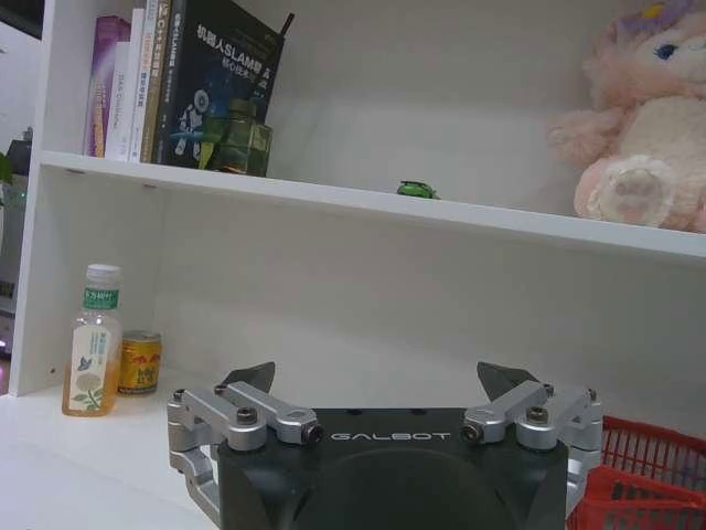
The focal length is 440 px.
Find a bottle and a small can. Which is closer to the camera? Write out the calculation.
Bottle: at (94, 356), depth: about 57.0 cm
Small can: at (141, 363), depth: about 65.3 cm
Compare the depths: 57.0 < 65.3
Closer: bottle
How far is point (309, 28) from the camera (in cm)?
69.9
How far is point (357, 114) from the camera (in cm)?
67.7
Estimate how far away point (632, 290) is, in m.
0.57
